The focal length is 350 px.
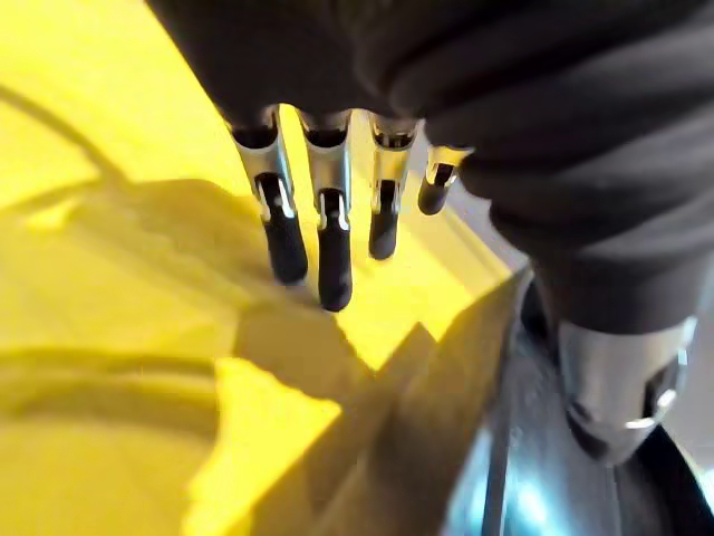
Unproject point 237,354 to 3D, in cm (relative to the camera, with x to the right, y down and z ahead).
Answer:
(-4.9, 2.5, 13.3)

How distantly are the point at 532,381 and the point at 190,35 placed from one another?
151mm

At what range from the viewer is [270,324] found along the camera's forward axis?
5.80 inches

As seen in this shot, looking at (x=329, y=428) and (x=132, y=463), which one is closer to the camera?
(x=132, y=463)

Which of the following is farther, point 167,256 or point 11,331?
point 167,256

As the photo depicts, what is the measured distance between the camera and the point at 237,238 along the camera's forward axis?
6.20 inches

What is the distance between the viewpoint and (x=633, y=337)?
71mm

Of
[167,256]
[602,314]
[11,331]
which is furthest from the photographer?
[167,256]

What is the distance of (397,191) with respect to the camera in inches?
6.28

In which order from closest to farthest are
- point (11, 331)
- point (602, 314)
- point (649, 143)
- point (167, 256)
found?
point (649, 143), point (602, 314), point (11, 331), point (167, 256)

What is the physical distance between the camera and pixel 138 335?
0.116m

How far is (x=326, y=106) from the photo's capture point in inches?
3.27

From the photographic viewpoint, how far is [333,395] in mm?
149

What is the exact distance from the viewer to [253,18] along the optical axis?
6.2cm

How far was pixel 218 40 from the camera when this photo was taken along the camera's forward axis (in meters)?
0.068

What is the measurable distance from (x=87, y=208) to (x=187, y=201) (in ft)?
0.117

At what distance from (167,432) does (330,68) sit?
110mm

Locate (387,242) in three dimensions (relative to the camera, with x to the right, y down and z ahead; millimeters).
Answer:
(11, -23, 175)

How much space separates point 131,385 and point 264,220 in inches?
2.74

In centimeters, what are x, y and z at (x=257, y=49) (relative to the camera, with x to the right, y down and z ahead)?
(-2.1, -4.7, 6.9)

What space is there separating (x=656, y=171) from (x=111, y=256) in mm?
149

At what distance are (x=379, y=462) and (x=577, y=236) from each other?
0.120 metres
